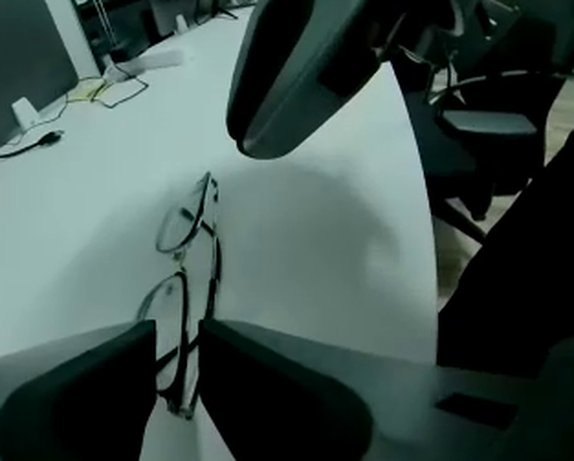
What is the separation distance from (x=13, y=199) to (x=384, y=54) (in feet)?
1.232

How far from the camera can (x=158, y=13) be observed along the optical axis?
62.4 cm

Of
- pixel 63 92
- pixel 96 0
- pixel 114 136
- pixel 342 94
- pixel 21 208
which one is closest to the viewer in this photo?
pixel 342 94

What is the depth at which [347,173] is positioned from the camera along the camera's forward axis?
0.243m

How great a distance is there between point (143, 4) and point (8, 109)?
1.119 metres

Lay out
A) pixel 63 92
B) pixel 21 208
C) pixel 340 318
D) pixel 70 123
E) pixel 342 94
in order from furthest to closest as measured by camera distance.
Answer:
pixel 63 92
pixel 70 123
pixel 21 208
pixel 340 318
pixel 342 94

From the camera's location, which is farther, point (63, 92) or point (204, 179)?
point (63, 92)

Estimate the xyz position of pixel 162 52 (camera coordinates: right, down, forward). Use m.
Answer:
(-0.236, -0.376, 0.462)

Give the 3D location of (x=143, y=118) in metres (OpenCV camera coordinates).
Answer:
(-0.191, -0.157, 0.326)

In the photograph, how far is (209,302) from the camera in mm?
168

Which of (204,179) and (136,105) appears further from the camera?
(136,105)

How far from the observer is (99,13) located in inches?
27.51

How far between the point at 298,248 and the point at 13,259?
0.802 ft

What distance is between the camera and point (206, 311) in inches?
6.48

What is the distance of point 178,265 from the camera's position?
183 millimetres

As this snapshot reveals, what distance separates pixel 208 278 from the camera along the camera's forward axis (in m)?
0.179

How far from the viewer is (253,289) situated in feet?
0.576

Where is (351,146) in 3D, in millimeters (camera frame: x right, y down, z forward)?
(63, -78, 267)

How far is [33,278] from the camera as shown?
6.26 inches

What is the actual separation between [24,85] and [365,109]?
1.871 ft

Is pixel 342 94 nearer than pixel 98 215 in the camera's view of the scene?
Yes

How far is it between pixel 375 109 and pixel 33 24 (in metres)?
0.600

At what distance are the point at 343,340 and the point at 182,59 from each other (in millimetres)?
569
